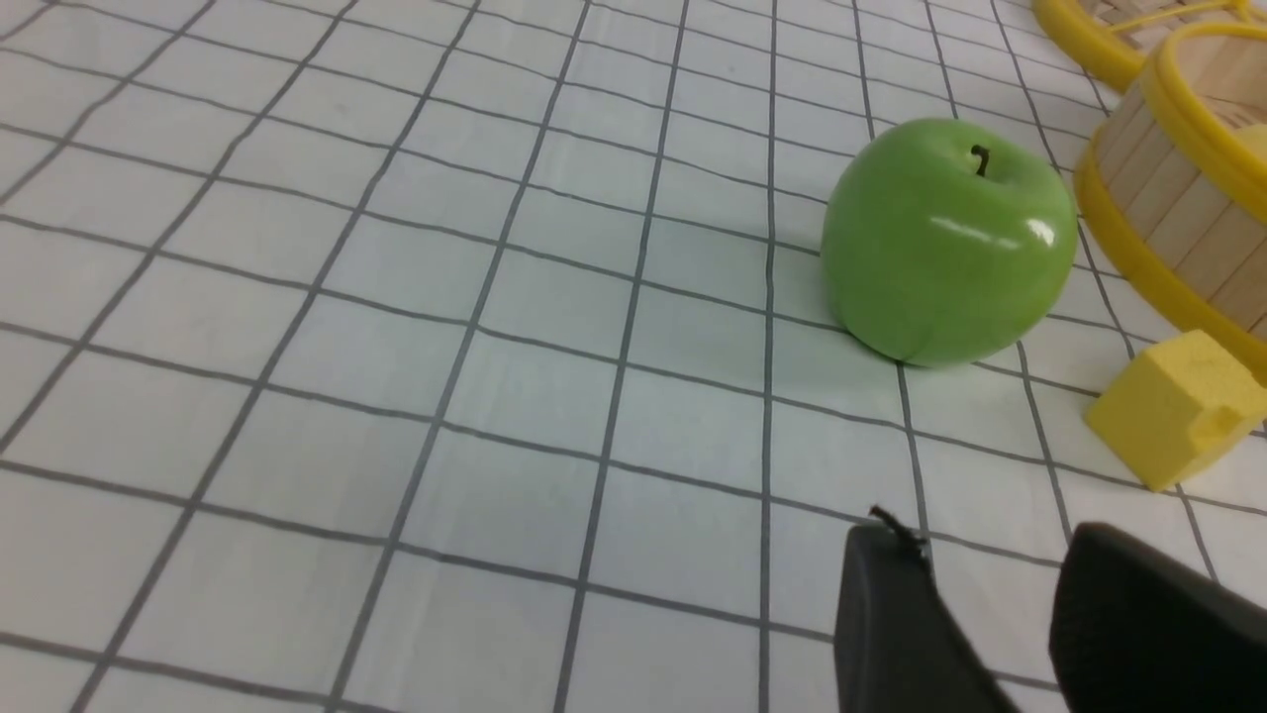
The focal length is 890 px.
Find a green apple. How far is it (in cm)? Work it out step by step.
Location: (952, 216)
Edge pixels: (833, 191), (1053, 301)
Apparent size = sqrt((1053 - 833)^2 + (301 - 191)^2) = 246 px
Real size ≈ 7.9 cm
Distance from the camera = focal length * real size / apparent size = 890 * 7.9 / 246 = 28.6 cm
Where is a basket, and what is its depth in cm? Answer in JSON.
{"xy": [1172, 166], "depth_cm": 36.3}
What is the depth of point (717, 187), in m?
0.369
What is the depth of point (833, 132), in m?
0.425
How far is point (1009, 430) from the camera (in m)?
0.309
